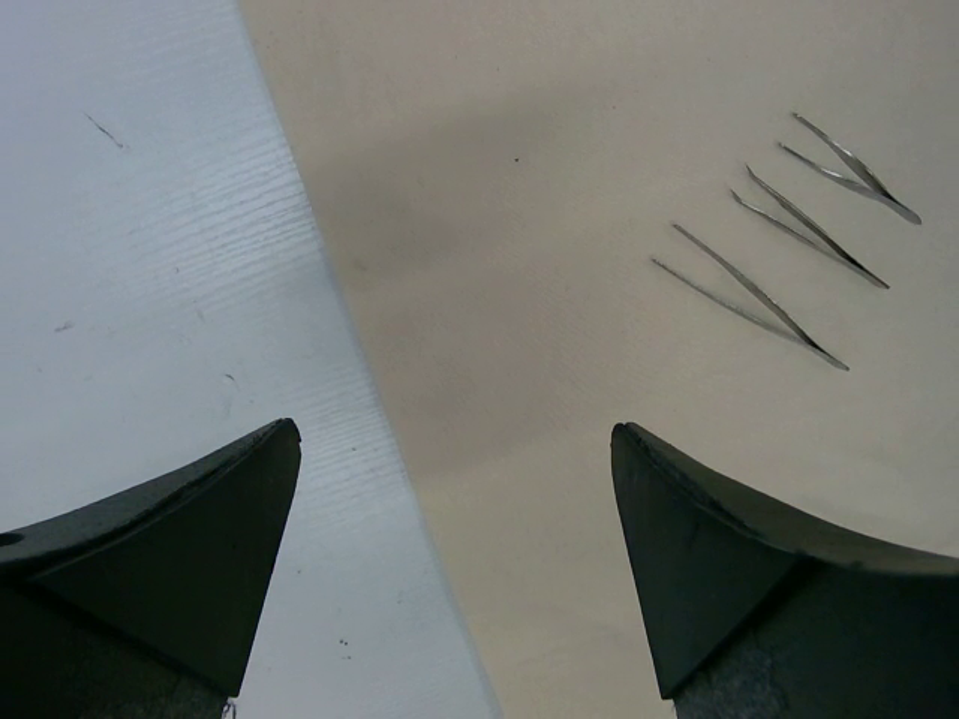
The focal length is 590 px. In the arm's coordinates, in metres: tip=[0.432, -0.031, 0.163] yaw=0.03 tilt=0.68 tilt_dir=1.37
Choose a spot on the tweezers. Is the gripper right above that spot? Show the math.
Tweezers: pixel (874, 187)
Spot straight below the gripper: (416, 336)
Gap right in the image ≈ 0.245 m
Gap up in the image ≈ 0.075 m
Image right, in the arm's axes = (cos(yaw), sin(yaw)) = (cos(0.03), sin(0.03)) = (1.000, 0.030)
Image up, in the arm's axes = (-sin(yaw), cos(yaw)) = (-0.030, 1.000)
Move = gap right × image right + gap up × image up = 0.245 × (1.000, 0.030) + 0.075 × (-0.030, 1.000) = (0.243, 0.082) m
New position = tip + move = (0.432, -0.031) + (0.243, 0.082) = (0.675, 0.051) m
Length of the move = √(0.243² + 0.082²) = 0.256 m
Lined up (within 0.02 m)? 0.256 ≥ 0.02, so no
